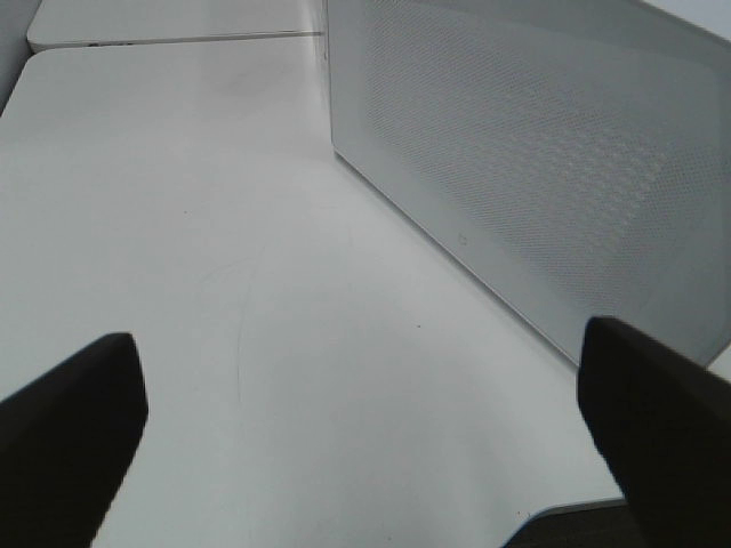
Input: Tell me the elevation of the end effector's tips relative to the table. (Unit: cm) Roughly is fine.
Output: Around 25 centimeters.
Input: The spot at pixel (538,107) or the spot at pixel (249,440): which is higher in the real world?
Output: The spot at pixel (538,107).
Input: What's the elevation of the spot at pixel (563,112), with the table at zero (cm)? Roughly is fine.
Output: Around 18 centimeters.
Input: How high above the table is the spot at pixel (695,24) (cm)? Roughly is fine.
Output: Around 25 centimeters.
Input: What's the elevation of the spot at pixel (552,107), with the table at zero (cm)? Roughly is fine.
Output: Around 18 centimeters.
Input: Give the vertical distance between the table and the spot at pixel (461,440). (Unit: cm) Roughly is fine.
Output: Around 0 centimeters.
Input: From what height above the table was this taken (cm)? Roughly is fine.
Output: Around 37 centimeters.
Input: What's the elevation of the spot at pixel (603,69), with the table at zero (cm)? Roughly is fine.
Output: Around 21 centimeters.
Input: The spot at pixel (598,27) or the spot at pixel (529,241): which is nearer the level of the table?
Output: The spot at pixel (529,241).
